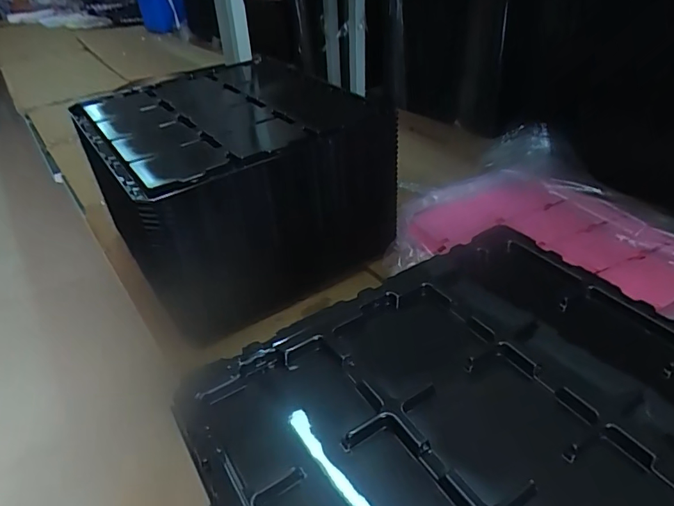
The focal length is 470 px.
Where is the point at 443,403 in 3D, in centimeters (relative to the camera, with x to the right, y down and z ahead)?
(7.1, 10.0, 31.3)

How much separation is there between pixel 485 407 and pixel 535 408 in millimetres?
33

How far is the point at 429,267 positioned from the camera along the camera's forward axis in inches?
16.19

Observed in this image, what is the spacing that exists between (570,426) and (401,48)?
3.032ft

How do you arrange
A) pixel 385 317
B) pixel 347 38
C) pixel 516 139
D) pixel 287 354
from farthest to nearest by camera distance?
pixel 347 38 → pixel 516 139 → pixel 385 317 → pixel 287 354

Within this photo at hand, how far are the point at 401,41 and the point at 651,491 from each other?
0.95 m

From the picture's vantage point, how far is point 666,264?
59.7 centimetres

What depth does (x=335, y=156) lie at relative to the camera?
557mm

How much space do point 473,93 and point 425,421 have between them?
84.7 cm

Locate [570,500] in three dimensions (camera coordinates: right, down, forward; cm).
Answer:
(14.6, 15.4, 29.4)

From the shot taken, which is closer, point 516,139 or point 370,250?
point 370,250

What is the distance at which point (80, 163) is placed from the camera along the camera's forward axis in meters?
1.06

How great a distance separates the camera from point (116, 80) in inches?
65.04

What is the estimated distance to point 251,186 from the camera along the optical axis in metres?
0.52

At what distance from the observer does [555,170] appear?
0.77m

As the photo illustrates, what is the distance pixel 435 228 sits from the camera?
71.2 centimetres

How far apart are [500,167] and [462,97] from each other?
0.32 metres

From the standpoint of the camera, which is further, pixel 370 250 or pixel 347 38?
pixel 347 38

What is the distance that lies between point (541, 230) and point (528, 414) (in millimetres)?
437

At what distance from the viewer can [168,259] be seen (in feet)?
1.86

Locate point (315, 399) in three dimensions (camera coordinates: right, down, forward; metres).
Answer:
(-0.017, 0.114, 0.365)

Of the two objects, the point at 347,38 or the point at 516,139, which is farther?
the point at 347,38

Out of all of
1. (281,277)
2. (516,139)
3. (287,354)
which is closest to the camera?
(287,354)
